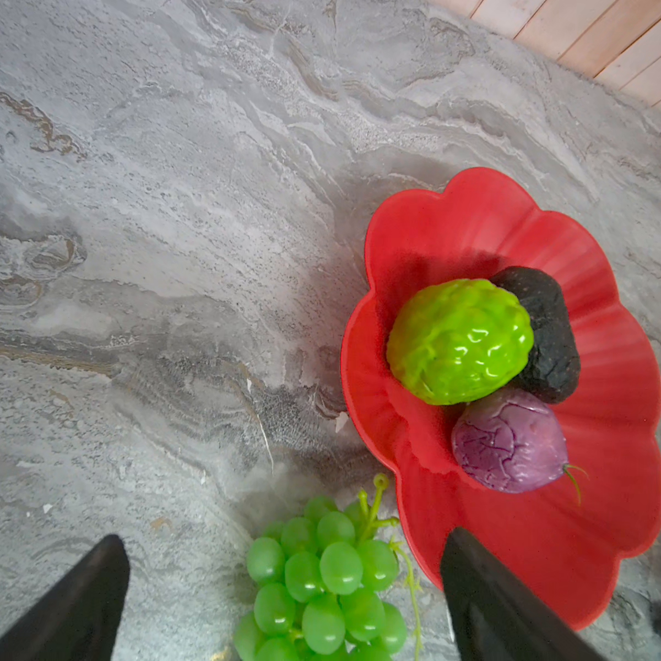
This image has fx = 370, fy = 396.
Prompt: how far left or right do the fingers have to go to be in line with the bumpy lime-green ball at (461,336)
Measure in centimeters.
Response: 9.6 cm right

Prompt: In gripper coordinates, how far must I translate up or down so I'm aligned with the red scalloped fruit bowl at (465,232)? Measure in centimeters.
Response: 3.4 cm up

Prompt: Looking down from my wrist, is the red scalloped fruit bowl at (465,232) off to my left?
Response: No

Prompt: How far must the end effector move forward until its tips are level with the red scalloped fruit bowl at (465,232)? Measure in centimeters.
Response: 20.4 cm

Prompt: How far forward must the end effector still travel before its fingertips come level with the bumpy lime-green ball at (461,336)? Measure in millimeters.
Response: 113 mm

